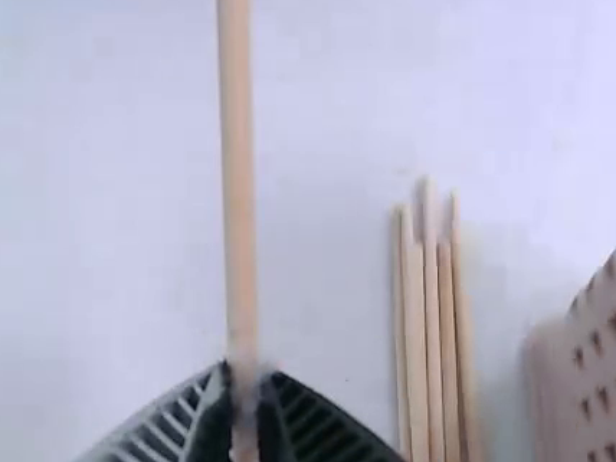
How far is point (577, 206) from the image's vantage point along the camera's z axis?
28.5 cm

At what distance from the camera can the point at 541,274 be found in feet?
0.898

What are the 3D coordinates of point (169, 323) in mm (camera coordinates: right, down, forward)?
(-60, 40, 276)

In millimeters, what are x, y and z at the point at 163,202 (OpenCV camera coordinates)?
(-67, -13, 300)

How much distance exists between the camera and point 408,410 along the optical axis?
25.3 centimetres

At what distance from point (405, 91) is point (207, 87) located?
0.314 ft

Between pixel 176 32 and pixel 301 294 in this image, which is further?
pixel 176 32

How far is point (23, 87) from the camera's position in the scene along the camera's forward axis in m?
0.332

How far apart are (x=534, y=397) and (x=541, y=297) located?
0.042 m

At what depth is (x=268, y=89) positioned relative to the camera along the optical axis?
32.1 cm

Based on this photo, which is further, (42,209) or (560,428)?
(42,209)

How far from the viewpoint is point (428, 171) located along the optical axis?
29.7 cm

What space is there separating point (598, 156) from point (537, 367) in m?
0.102

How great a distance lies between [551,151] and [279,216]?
0.124 m

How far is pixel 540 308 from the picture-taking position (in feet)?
0.878

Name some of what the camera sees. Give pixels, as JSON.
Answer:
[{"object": "single chopstick", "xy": [235, 180]}]

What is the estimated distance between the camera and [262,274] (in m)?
0.282

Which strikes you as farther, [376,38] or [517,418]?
[376,38]
